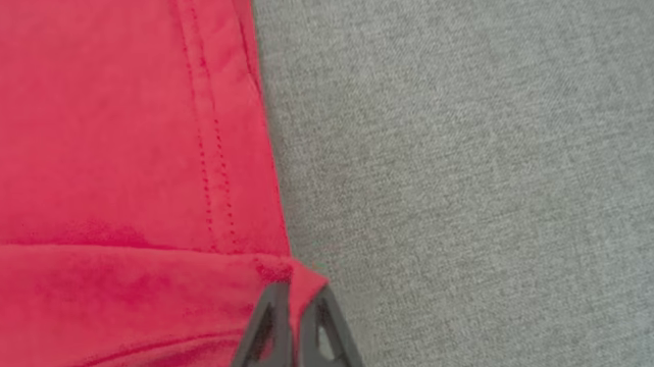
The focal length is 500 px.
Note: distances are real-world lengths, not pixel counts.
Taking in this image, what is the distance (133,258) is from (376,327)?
76 mm

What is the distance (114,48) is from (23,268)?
75 millimetres

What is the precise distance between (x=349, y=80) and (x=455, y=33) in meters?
0.036

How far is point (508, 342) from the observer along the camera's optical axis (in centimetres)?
14.3

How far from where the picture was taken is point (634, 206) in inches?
5.99

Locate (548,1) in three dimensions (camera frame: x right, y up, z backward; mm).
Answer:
(70, 56, -172)

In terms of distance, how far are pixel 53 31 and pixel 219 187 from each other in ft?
0.250

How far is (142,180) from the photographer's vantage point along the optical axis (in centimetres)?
15.5

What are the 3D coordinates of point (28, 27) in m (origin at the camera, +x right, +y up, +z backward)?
(-0.097, 0.050, -0.170)

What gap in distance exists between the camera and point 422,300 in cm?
14.6

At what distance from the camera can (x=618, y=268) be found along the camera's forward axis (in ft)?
0.484

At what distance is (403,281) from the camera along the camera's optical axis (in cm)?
14.8

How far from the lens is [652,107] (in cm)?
16.1

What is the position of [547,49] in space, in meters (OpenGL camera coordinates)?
(0.068, 0.041, -0.166)

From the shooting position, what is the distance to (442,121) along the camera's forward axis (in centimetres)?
15.9

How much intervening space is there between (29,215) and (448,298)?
13.1 centimetres

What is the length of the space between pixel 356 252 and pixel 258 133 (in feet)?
0.155

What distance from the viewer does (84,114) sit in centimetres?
16.1
